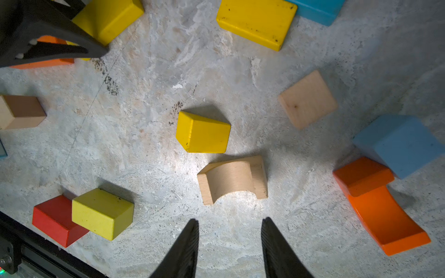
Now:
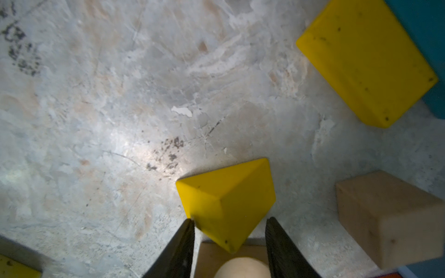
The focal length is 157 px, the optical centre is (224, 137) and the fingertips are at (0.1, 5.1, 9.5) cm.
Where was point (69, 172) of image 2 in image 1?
[136, 138]
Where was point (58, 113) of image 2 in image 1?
[127, 109]
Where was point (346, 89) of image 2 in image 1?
[250, 36]
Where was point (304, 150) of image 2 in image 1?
[248, 83]
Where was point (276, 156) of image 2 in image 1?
[233, 93]
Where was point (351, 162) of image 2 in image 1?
[282, 79]
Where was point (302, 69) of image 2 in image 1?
[229, 38]
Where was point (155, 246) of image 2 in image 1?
[184, 173]
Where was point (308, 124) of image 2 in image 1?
[244, 67]
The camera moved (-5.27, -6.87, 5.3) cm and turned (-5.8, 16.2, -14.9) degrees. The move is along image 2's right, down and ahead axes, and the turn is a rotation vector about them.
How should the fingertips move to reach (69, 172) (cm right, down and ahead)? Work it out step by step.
Match in image 1: (136, 138)
Lens distortion: small
Corrected for the turn = (136, 138) rotated by (5.8, -16.2, 14.9) degrees = (69, 85)
Parallax in y = 85 - 172 = -87 px
Pixels from centre = 85 - 137 = -52 px
Depth = (focal length * move down - pixels from centre * move ahead) / parallax = (157 * (-6.87) - (-52) * 5.3) / (-87) = (-1078.59 - (-275.6)) / (-87) = -802.99 / (-87) = 9.2 cm
Right of the camera ~ -9.2 cm
Down from the camera ~ 1.9 cm
From the fingertips = (right, down, depth) - fingertips = (-9.2, 1.9, 9.2) - (0.1, 5.1, 9.5) = (-9.3, -3.2, -0.3) cm
If I closed now, would that point be between the fingertips? no
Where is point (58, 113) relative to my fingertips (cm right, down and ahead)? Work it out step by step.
Match in image 1: (127, 109)
Lens distortion: small
Corrected for the turn = (127, 109) rotated by (5.8, -16.2, 14.9) degrees = (63, 44)
Parallax in y = 44 - 113 = -69 px
Pixels from centre = 44 - 137 = -93 px
Depth = (focal length * move down - pixels from centre * move ahead) / parallax = (157 * (-6.87) - (-93) * 5.3) / (-69) = (-1078.59 - (-492.9)) / (-69) = -585.69 / (-69) = 8.5 cm
Right of the camera = (x - centre x) * depth / focal length = (58 - 224) * 8.5 / 157 = -9.0 cm
Down from the camera = (y - centre y) * depth / focal length = (113 - 137) * 8.5 / 157 = -1.3 cm
From the fingertips = (right, down, depth) - fingertips = (-9.0, -1.3, 8.5) - (0.1, 5.1, 9.5) = (-9.1, -6.4, -1.0) cm
If I closed now, would that point be between the fingertips? no
